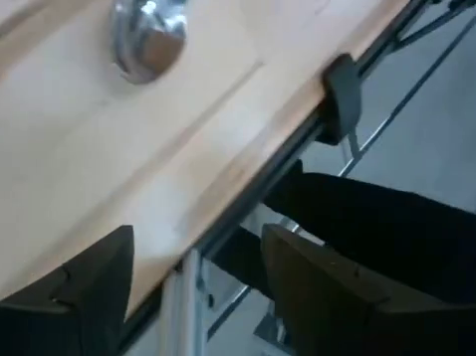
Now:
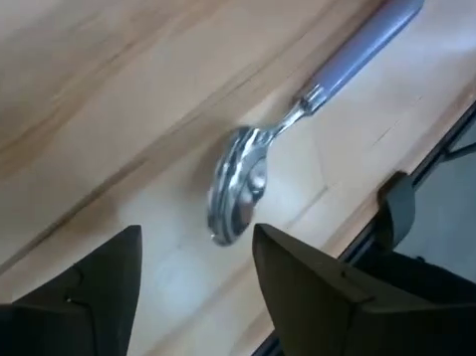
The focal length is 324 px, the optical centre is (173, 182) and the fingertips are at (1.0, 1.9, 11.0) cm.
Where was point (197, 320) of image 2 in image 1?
[138, 185]
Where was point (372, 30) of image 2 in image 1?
out of view
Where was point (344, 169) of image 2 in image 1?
[280, 44]
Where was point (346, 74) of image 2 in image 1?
out of view
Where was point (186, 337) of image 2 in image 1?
[128, 203]
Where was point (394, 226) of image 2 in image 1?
[340, 114]
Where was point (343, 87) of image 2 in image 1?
out of view
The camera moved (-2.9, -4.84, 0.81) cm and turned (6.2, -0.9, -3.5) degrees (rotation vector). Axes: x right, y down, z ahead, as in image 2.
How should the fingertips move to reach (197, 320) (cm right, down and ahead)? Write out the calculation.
In image 1: (138, 185)
Lens distortion: small
Without the rotation = (138, 185) rotated by (-6.2, 0.9, 3.5) degrees = (142, 218)
Parallax in y = 218 - 320 = -102 px
Pixels from centre = 218 - 182 = 36 px
Depth = (focal length * move down - pixels from centre * move ahead) / parallax = (324 * (-4.84) - 36 * 0.81) / (-102) = (-1568.16 - 29.16) / (-102) = -1597.32 / (-102) = 15.7 cm
Right of the camera = (x - centre x) * depth / focal length = (197 - 173) * 15.7 / 324 = 1.2 cm
Down from the camera = (y - centre y) * depth / focal length = (320 - 182) * 15.7 / 324 = 6.7 cm
Offset = (right, down, depth) - fingertips = (1.2, 6.7, 15.7) - (1.0, 1.9, 11.0) = (0.2, 4.8, 4.7) cm
Between the fingers? no
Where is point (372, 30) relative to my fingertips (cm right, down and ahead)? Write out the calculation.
In image 1: out of view, so can't triangulate
Estimated depth ~ 14.6 cm
Right of the camera ~ 9.1 cm
Down from the camera ~ -7.0 cm
Offset = (right, down, depth) - fingertips = (9.1, -7.0, 14.6) - (1.0, 1.9, 11.0) = (8.1, -8.9, 3.6) cm
Between the fingers? no
